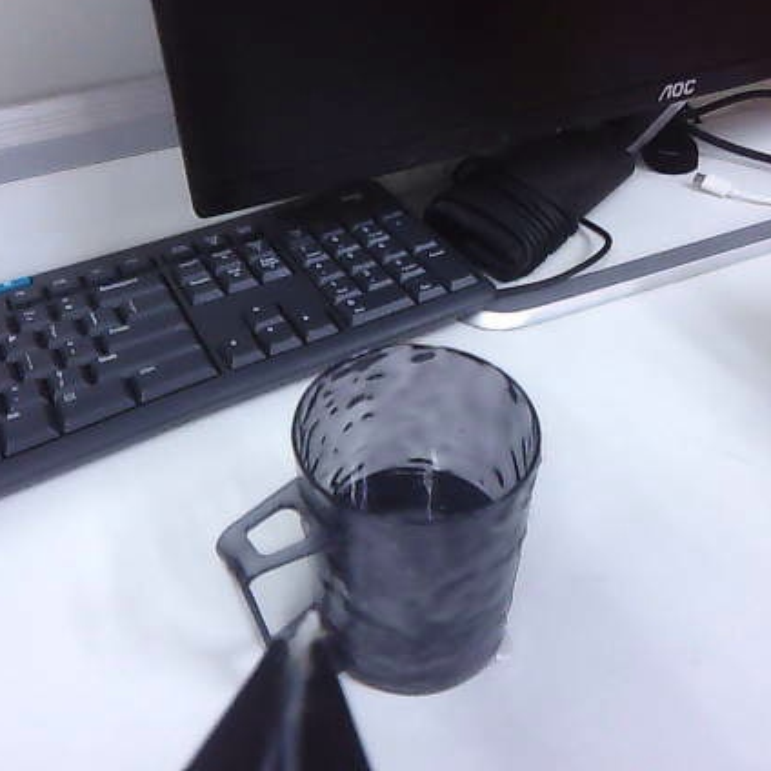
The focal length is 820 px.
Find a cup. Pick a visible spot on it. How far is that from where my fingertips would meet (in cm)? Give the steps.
Where the fingertips would meet: pixel (302, 667), depth: about 9.5 cm
Cup: pixel (417, 439), depth: about 29.2 cm
Forward = object depth - fingertip depth = 29.2 - 9.5 = 19.7 cm
Right of the fingertips: about 2.1 cm
Down from the fingertips: about -0.2 cm
Total distance = sqrt(forward^2 + right^2 + down^2) = sqrt(19.7^2 + 2.1^2 + (-0.2)^2) = 19.8 cm
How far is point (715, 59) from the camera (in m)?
0.455
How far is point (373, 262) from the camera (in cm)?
44.1
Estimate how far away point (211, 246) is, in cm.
45.7
